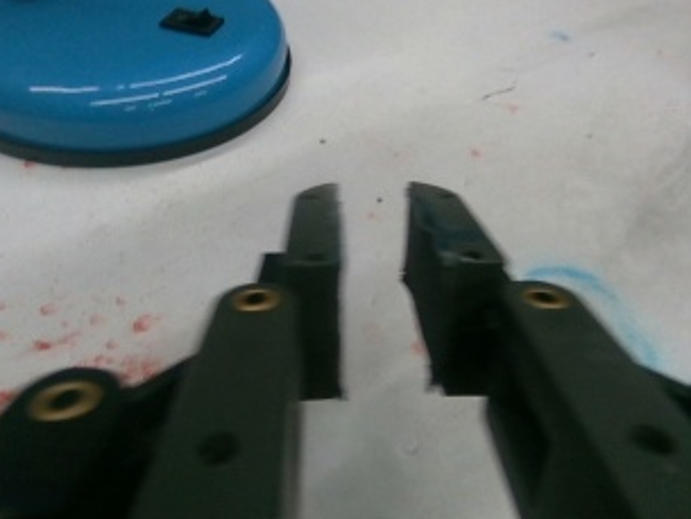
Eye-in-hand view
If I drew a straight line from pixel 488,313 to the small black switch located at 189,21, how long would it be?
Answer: around 18.0cm
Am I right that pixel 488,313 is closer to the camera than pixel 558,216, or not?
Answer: yes
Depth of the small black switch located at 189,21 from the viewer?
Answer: around 19.7cm
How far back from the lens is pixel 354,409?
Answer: around 12.8cm
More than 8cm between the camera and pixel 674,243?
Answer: yes
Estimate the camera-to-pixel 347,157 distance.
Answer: around 19.4cm
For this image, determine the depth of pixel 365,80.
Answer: around 23.1cm
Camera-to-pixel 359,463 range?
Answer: around 12.0cm
